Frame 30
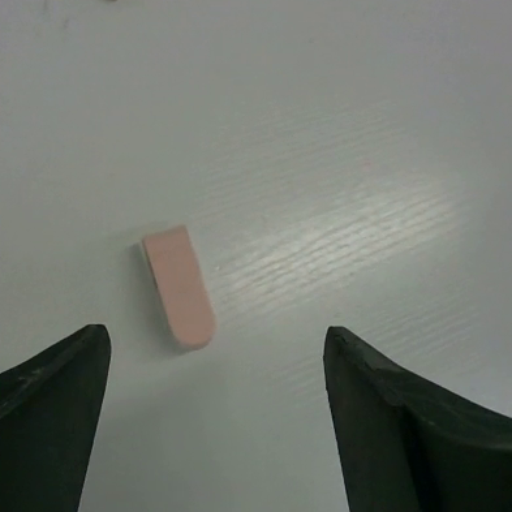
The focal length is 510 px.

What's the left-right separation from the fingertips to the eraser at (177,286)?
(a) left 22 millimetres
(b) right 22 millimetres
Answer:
(a)
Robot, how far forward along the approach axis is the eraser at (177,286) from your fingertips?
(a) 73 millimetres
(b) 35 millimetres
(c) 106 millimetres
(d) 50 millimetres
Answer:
(a)
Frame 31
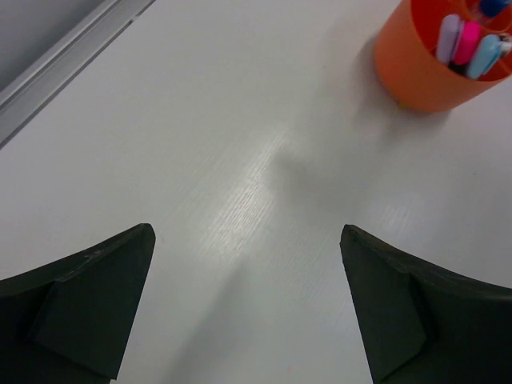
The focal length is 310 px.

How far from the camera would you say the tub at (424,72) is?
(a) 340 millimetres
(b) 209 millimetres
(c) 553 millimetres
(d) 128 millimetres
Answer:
(a)
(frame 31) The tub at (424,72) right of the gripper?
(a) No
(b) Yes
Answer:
(b)
